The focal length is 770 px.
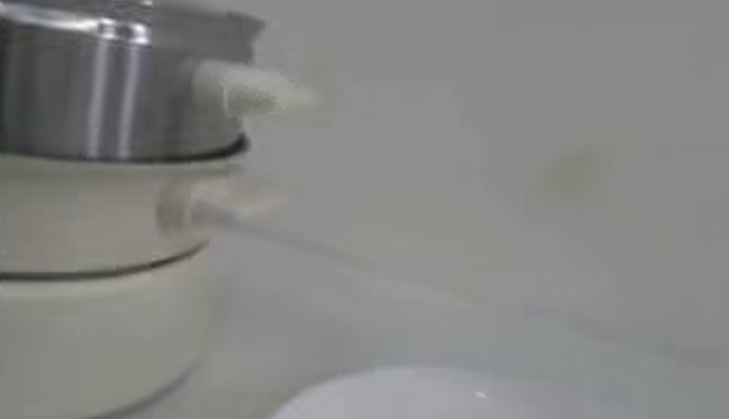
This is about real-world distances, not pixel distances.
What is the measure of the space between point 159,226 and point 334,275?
35.2 cm

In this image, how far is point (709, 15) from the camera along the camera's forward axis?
0.69 m

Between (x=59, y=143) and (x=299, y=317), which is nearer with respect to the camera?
(x=59, y=143)

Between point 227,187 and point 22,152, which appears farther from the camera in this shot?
point 227,187

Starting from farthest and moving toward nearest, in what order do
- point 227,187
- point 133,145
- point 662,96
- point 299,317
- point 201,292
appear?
point 662,96 → point 299,317 → point 201,292 → point 227,187 → point 133,145

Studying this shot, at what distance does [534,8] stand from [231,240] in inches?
14.27

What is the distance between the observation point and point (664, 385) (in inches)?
25.37

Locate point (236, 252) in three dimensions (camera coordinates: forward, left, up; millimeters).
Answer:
(734, 122, -42)

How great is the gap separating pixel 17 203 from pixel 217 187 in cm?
9.9

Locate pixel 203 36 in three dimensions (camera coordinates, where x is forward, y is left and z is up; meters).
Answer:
(0.382, 0.078, 0.084)

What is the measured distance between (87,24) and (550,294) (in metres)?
0.54

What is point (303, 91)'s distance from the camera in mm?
427

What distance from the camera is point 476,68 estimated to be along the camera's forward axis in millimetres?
739

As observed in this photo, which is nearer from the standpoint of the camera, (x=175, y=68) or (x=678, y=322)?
(x=175, y=68)

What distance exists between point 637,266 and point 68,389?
1.778 ft

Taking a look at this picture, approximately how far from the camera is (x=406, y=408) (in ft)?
1.55

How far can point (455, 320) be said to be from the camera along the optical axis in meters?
0.69

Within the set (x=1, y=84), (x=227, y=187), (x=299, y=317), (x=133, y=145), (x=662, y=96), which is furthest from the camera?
(x=662, y=96)

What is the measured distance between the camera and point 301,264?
0.74 meters

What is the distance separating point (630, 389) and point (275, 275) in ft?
1.06

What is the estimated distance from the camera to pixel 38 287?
1.183 ft

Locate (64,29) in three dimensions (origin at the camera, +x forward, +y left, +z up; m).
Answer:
(0.328, 0.125, 0.075)

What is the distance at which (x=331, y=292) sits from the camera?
2.263 feet
